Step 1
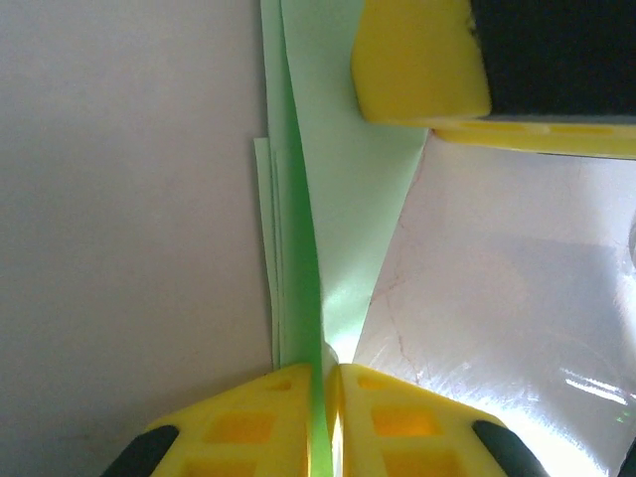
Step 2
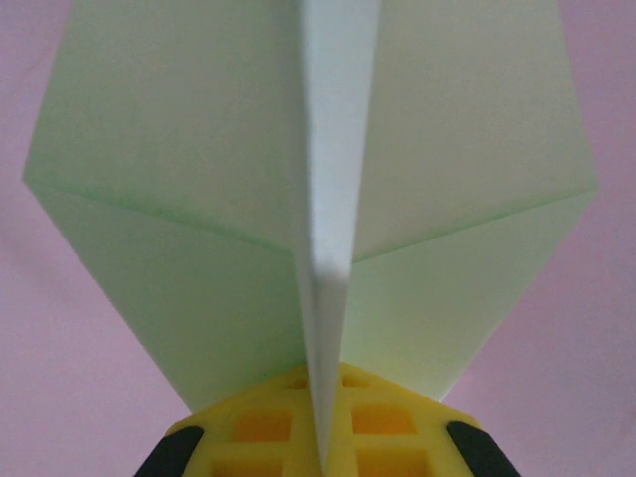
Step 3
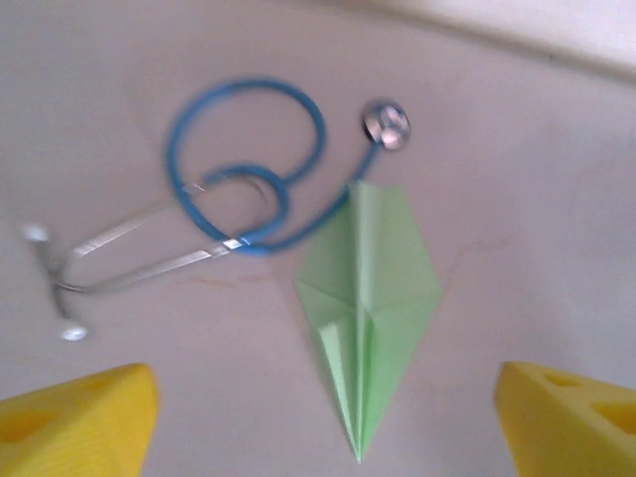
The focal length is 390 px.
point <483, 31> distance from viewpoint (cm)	44.7
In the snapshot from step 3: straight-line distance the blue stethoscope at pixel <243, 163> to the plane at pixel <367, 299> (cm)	14.8
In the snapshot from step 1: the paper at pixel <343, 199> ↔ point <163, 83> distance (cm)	4.7
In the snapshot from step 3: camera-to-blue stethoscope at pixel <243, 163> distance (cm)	31.6
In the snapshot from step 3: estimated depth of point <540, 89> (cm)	43.3
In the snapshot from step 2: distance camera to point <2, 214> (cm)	12.0
